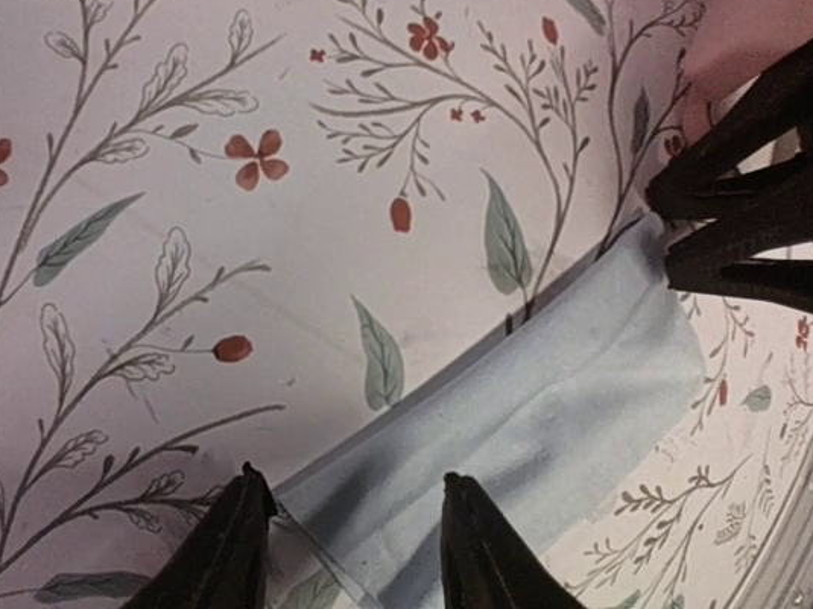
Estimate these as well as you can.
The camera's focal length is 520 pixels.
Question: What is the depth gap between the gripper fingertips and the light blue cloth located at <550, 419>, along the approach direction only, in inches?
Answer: 1.2 in

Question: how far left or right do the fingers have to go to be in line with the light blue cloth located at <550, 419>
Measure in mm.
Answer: Right: 53 mm

